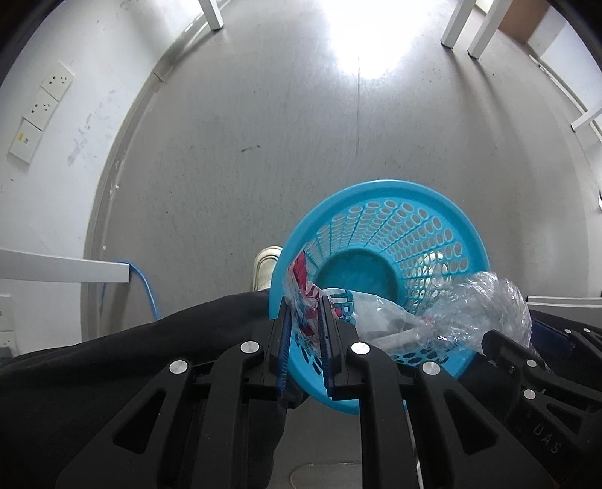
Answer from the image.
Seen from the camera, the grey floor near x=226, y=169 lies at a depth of 51.4 centimetres.
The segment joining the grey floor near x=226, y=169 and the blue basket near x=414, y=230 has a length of 43.6 centimetres.
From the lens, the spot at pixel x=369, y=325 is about 15.0 centimetres away.
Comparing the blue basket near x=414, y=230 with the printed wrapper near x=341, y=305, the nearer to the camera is the printed wrapper.
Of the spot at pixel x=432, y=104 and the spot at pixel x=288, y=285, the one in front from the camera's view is the spot at pixel x=288, y=285.
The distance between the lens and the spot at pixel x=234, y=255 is 48.9 centimetres.
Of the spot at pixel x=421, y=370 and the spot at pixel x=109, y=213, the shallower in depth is the spot at pixel x=421, y=370.
